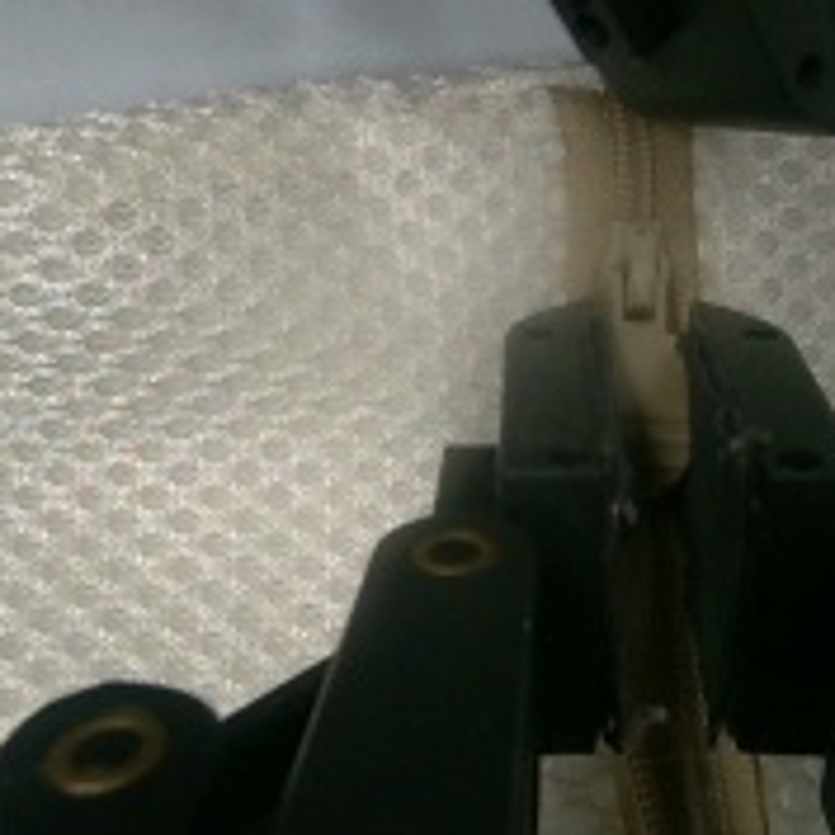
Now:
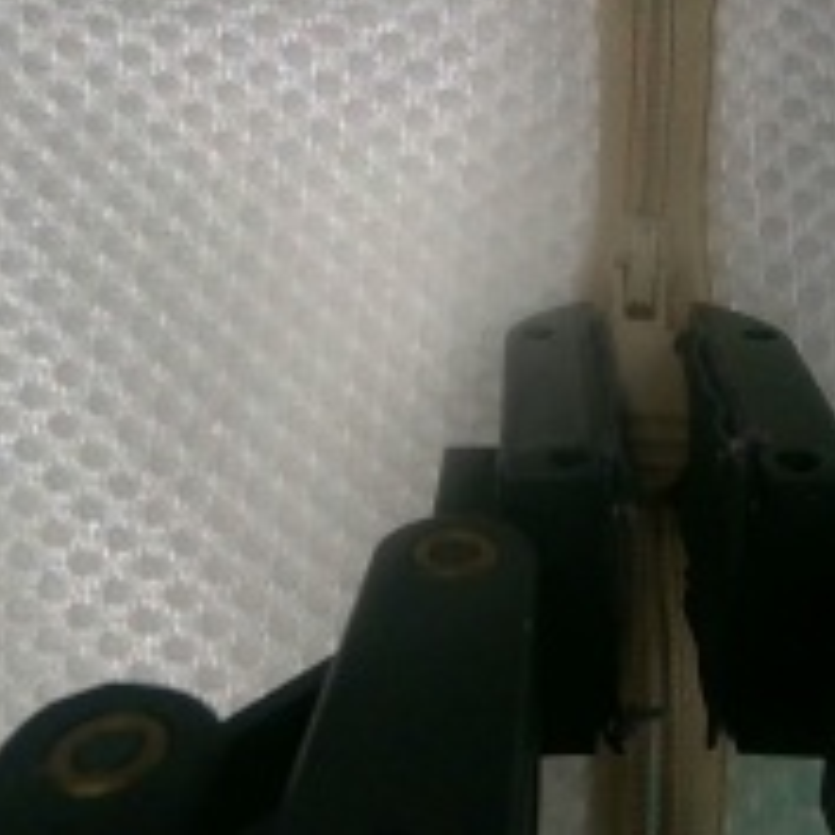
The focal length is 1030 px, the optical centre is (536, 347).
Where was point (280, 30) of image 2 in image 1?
[257, 418]
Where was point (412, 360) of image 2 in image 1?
hidden
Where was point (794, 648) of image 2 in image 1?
on the gripper
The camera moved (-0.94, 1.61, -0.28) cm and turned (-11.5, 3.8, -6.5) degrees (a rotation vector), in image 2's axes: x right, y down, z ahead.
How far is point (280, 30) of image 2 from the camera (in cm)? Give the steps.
Match in image 1: (257, 418)
Lens distortion: small
Corrected for the turn = (257, 418) rotated by (11.5, -3.8, 6.5) degrees = (185, 173)
Shift in y = 173 - 30 = 143 px
Pixels from centre = 173 - 347 = -174 px
Depth = (focal length × move down - pixels from centre × move ahead) / shift = (1030 × 1.61 - (-174) × (-0.28)) / 143 = (1658.3 - 48.72) / 143 = 1609.58 / 143 = 11.3 cm
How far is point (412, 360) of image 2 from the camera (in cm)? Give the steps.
Match in image 1: hidden, so can't triangulate
Depth by eye ≈ 11.4 cm
